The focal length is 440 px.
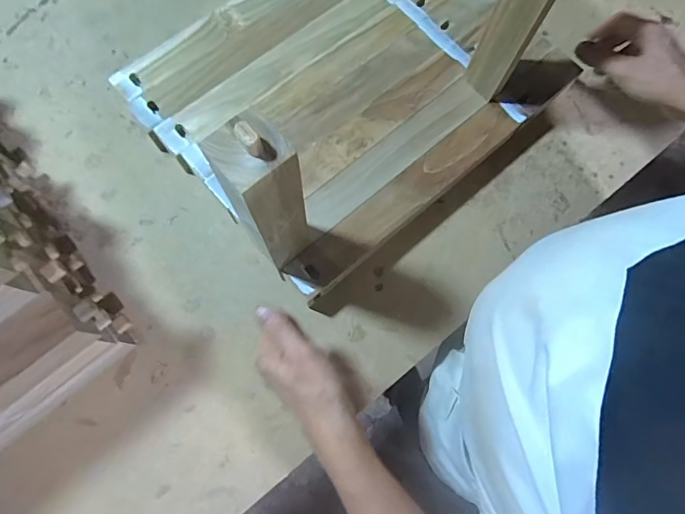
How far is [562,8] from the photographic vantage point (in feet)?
2.040

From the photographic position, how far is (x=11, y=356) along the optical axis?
14.17 inches

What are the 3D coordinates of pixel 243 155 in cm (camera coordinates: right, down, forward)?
(-6.2, -6.4, 27.9)

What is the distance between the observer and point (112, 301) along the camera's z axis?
19.67 inches

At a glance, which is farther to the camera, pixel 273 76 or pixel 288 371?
pixel 273 76

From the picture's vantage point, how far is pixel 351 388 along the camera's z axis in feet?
1.609

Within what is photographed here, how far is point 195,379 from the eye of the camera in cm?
48.9

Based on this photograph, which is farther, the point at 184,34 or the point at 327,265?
the point at 184,34

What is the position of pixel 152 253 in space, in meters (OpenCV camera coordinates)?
(-0.226, -0.004, 0.525)

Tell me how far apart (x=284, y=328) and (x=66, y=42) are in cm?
51.0

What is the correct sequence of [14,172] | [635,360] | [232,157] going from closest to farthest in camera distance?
[635,360], [232,157], [14,172]

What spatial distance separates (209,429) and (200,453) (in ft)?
0.083

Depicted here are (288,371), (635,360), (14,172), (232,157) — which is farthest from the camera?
(14,172)

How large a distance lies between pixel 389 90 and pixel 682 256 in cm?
38.6

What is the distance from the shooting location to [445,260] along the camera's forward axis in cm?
53.8

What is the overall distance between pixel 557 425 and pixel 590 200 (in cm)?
40.2

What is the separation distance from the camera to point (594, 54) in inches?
18.76

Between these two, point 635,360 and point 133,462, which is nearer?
point 635,360

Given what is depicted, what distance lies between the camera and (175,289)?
514 mm

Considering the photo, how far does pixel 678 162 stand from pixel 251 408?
3.597 feet

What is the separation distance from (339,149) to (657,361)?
0.383 m

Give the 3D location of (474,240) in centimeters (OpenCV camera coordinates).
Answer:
(16.3, -2.0, 54.6)

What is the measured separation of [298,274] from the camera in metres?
0.479
